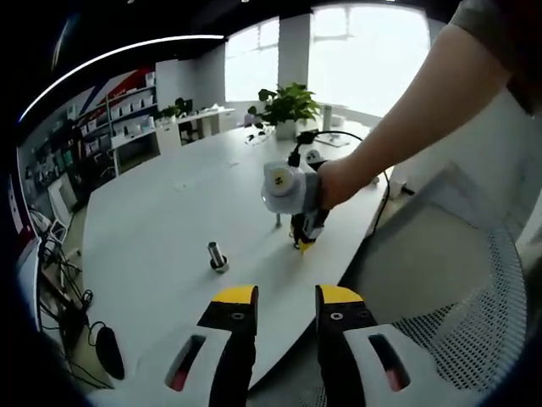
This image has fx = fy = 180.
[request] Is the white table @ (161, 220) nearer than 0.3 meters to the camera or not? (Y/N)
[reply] N.
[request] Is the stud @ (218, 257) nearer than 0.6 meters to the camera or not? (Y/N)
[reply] Y.
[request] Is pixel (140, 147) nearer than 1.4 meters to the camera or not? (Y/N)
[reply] N.
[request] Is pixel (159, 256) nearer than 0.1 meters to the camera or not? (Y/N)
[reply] N.
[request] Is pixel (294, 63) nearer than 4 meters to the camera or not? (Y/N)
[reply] Y.
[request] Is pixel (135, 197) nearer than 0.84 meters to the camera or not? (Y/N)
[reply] Y.
